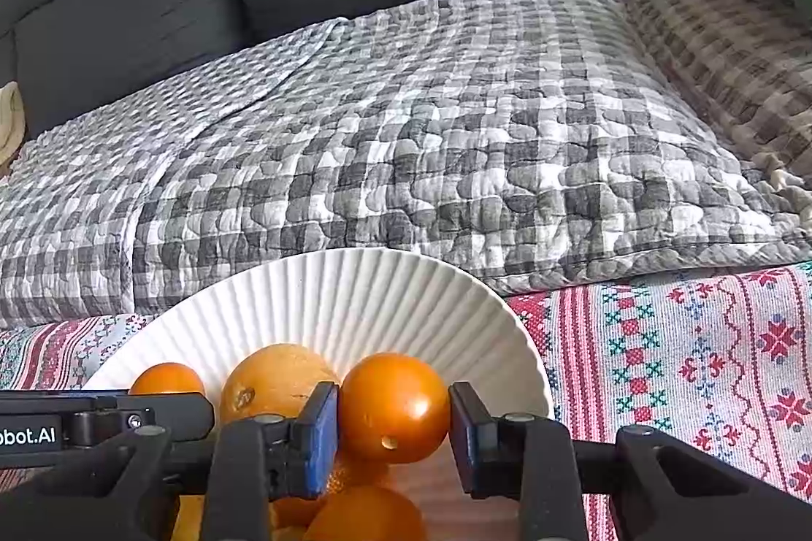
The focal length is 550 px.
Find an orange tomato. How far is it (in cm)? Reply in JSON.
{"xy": [395, 404], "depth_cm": 12.9}
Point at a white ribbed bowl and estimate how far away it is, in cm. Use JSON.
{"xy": [346, 304], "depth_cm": 23.3}
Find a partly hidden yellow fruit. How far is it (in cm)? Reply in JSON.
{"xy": [277, 377], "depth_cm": 18.6}
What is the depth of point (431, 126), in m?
0.289
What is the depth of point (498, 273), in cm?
23.3
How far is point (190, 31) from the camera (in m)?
0.775
